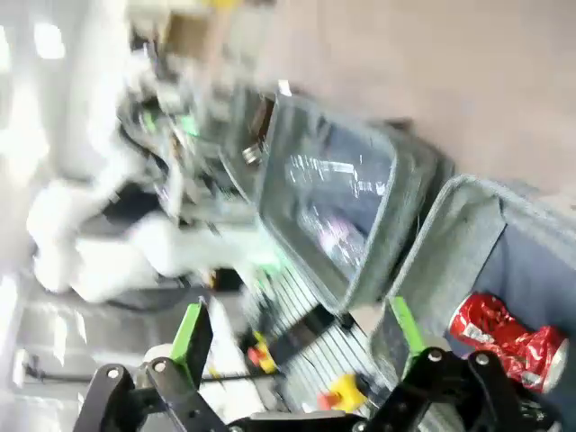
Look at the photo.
farthest of the surface at [15, 244] and the surface at [157, 222]: the surface at [15, 244]
camera range to the surface at [281, 358]: 63.0 cm
viewer distance to the surface at [396, 130]: 41.3 cm
straight-line distance the surface at [157, 222] to the surface at [396, 130]: 68.7 cm
depth to the surface at [336, 57]: 56.0 cm
